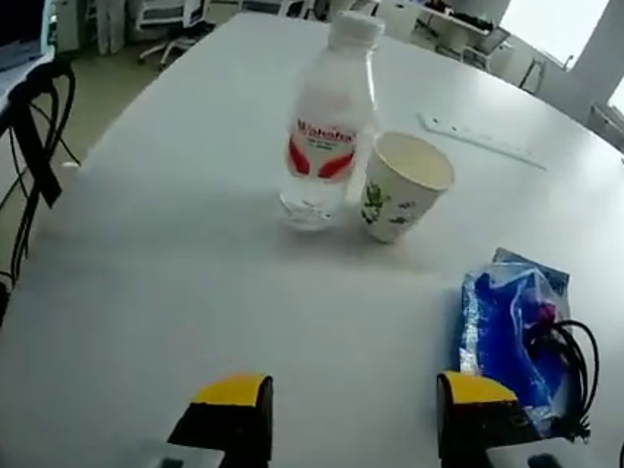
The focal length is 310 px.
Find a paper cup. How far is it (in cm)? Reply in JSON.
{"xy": [401, 185], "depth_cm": 22.1}
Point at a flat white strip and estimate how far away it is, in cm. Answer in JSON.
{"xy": [481, 142], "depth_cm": 48.5}
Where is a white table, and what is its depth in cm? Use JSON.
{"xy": [200, 274], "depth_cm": 21.2}
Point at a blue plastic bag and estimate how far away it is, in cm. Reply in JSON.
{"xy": [512, 328], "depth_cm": 21.7}
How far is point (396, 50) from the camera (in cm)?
73.6
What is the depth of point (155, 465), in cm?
4.7
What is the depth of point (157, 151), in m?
0.28
